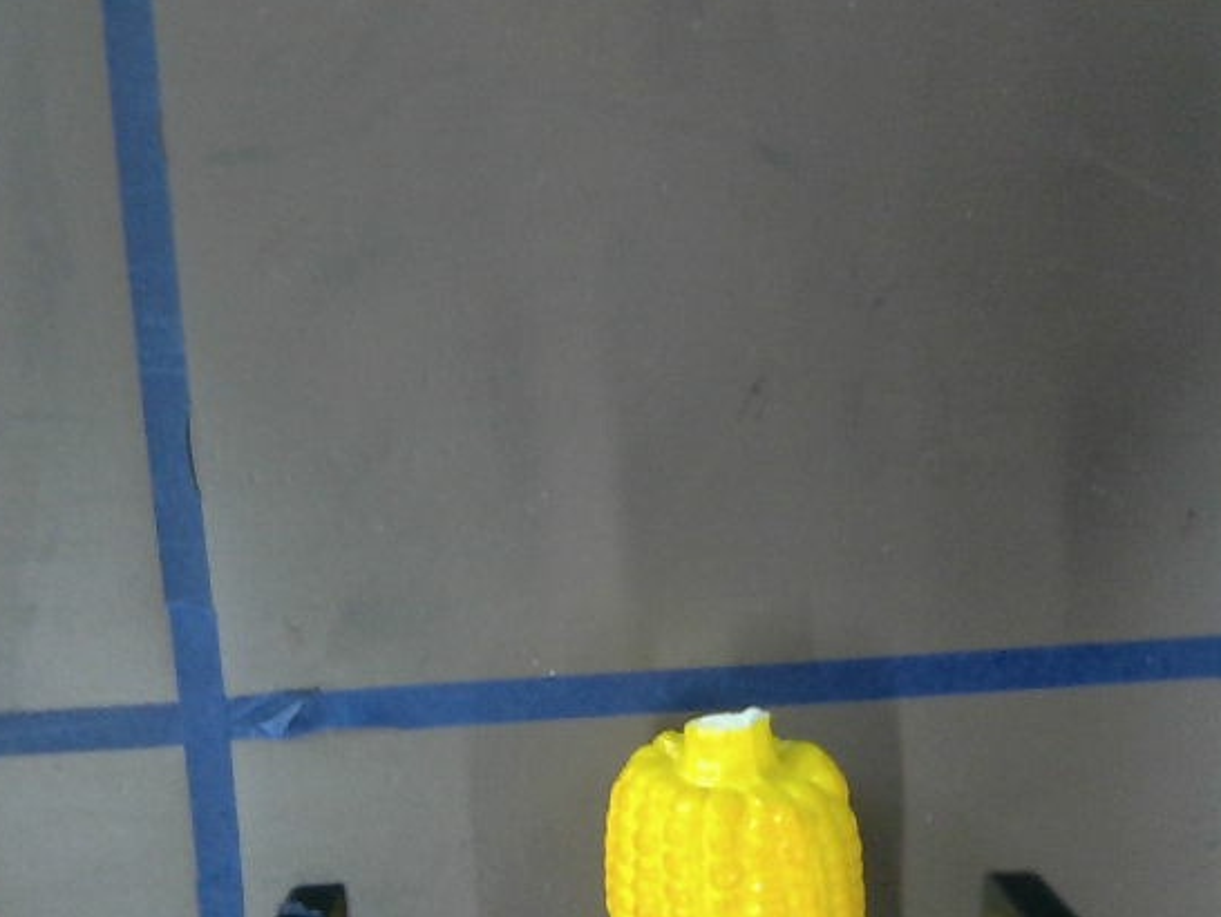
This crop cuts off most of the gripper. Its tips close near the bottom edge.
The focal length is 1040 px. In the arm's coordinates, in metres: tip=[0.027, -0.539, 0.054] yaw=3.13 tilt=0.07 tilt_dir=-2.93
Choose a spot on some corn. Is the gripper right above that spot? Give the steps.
Corn: pixel (734, 839)
Going straight down, the gripper lands at: (633, 811)
Gap right in the image ≈ 0.017 m
Gap up in the image ≈ -0.002 m
Image right, in the arm's axes = (cos(yaw), sin(yaw)) = (cos(3.13), sin(3.13)) = (-1.000, 0.012)
Image up, in the arm's axes = (-sin(yaw), cos(yaw)) = (-0.012, -1.000)
Move = gap right × image right + gap up × image up = 0.017 × (-1.000, 0.012) + (-0.002) × (-0.012, -1.000) = (-0.017, 0.002) m
Target = tip + move = (0.027, -0.539) + (-0.017, 0.002) = (0.010, -0.537) m
Distance to move = √((-0.017)² + 0.002²) = 0.017 m
Lined up (within 0.02 m)? 0.017 < 0.02, so yes
